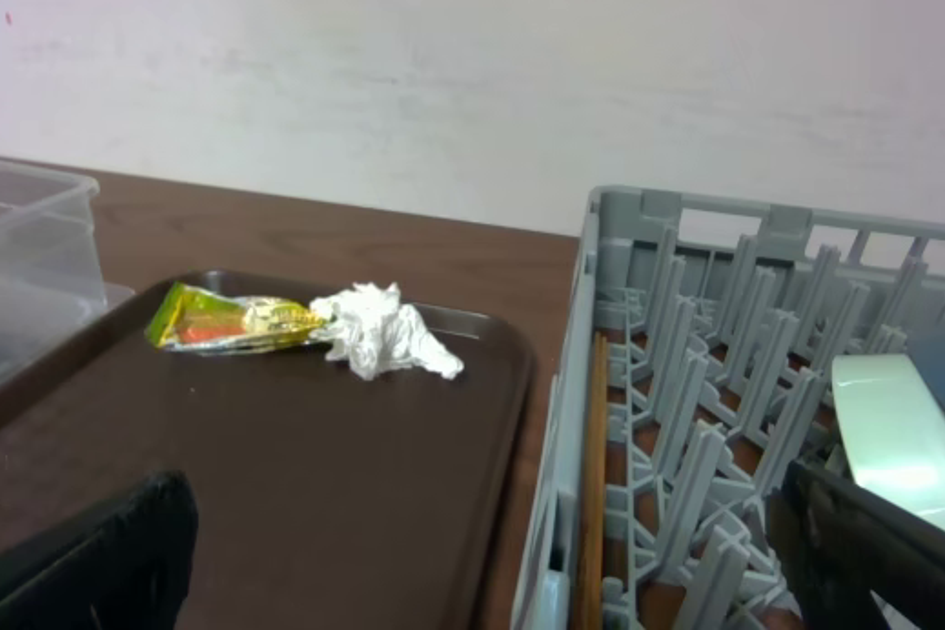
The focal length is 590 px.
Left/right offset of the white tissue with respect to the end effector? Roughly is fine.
Left 6 cm.
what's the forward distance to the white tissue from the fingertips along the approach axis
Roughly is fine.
About 27 cm.
